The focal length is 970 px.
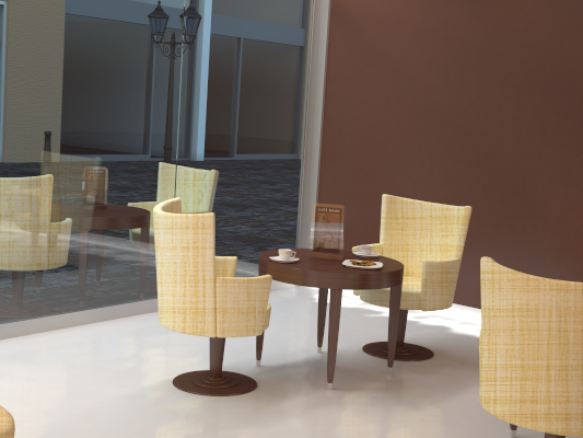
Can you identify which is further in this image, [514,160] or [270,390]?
[514,160]

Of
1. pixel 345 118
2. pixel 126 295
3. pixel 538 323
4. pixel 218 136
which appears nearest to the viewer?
pixel 538 323

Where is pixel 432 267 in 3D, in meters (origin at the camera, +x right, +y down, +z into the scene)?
(0.89, 0.31, 6.08)

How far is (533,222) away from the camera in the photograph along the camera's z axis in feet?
23.7

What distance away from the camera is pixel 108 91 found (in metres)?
6.62

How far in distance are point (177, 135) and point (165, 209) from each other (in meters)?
1.79

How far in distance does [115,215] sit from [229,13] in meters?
1.84

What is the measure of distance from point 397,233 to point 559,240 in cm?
128

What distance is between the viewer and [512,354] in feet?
13.0

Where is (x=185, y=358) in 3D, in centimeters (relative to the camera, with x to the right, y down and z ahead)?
(-65, 86, 600)

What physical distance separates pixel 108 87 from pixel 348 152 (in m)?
2.42

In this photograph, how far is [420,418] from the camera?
16.8ft

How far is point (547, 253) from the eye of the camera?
715 cm

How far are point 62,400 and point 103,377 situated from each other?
0.46 meters

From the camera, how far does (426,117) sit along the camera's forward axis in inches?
306

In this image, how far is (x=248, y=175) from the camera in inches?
310

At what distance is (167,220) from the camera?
5127mm

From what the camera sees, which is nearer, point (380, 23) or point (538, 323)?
point (538, 323)

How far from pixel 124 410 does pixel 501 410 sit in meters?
1.97

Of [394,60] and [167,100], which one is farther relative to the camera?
[394,60]

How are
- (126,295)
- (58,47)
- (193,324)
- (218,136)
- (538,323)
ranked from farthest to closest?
(218,136) → (126,295) → (58,47) → (193,324) → (538,323)

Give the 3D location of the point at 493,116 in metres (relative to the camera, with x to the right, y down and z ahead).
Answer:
(1.55, -0.78, 7.40)

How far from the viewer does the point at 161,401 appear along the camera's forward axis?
515 centimetres
